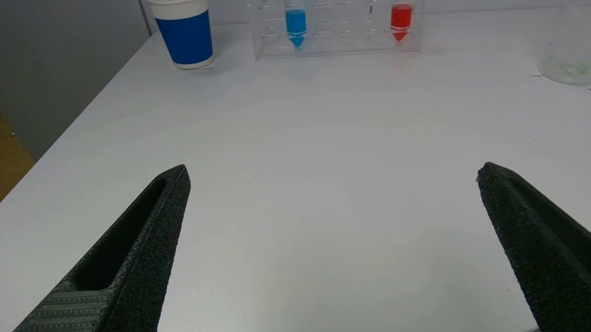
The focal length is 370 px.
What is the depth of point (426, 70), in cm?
47.3
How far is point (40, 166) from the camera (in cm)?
36.6
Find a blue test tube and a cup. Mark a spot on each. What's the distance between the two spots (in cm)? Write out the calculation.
Blue test tube: pixel (291, 13), depth ≈ 51.3 cm
Cup: pixel (180, 9), depth ≈ 46.0 cm
Gap across the image ≈ 13.9 cm
Depth gap = 51.3 - 46.0 = 5.3 cm
Distance = √(gap across the image² + depth gap²) = √(13.9² + 5.3²) = 14.9 cm
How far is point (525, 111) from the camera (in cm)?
39.0
